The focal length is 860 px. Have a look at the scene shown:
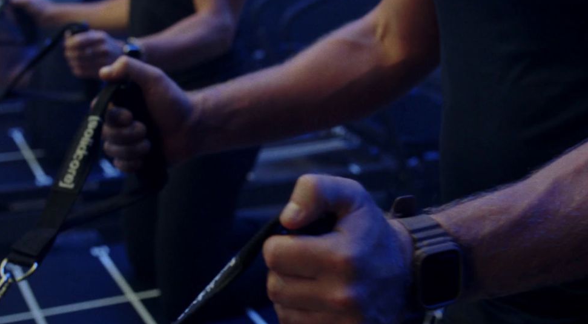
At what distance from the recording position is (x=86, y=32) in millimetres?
2082

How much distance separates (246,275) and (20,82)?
280cm

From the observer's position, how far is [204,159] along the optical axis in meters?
2.69

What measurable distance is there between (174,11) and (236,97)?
4.54ft

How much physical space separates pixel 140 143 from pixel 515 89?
0.60 metres

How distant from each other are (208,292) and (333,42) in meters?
0.74

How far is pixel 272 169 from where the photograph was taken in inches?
192

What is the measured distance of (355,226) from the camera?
80 centimetres

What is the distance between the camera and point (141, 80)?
141 cm

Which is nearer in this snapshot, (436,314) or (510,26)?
(510,26)

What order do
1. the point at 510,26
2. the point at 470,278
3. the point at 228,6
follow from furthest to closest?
the point at 228,6 > the point at 510,26 > the point at 470,278

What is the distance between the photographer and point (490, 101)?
1338 millimetres

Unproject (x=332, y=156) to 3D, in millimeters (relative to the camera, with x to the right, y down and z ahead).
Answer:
(214, -28, 4762)

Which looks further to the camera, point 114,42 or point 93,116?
point 114,42

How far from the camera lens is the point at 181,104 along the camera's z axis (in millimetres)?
1439

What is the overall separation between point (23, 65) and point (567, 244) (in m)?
4.27

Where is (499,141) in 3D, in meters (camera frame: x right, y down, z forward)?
(0.32, -0.03, 1.33)

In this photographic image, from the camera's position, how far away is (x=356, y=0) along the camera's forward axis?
713cm

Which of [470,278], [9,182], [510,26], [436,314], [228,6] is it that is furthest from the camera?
[9,182]

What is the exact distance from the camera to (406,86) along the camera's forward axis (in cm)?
162

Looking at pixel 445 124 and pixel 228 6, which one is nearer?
pixel 445 124

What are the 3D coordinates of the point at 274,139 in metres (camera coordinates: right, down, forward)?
(-0.03, -0.04, 1.53)

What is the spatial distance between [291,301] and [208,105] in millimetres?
704
